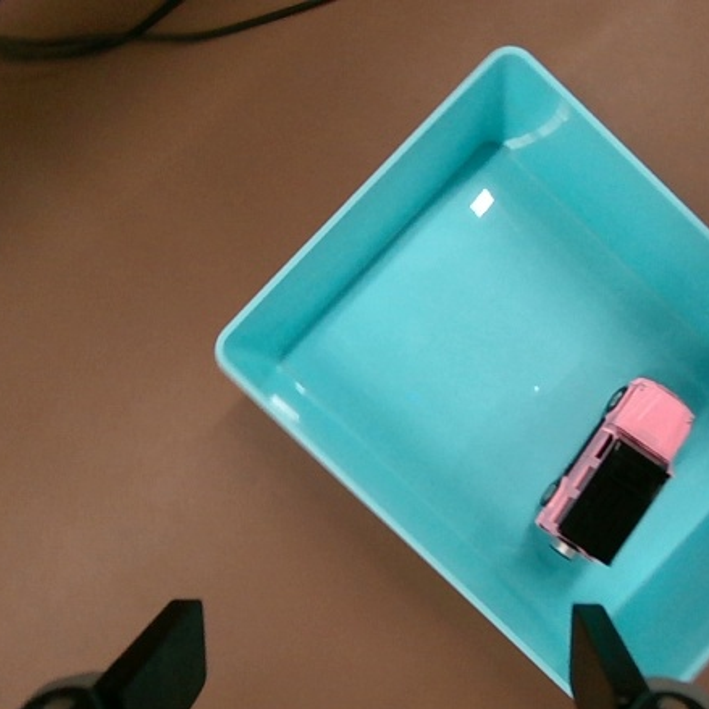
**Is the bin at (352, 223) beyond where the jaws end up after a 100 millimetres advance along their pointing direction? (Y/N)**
Y

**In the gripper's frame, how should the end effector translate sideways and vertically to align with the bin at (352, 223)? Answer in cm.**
left: 3.4; up: 13.2

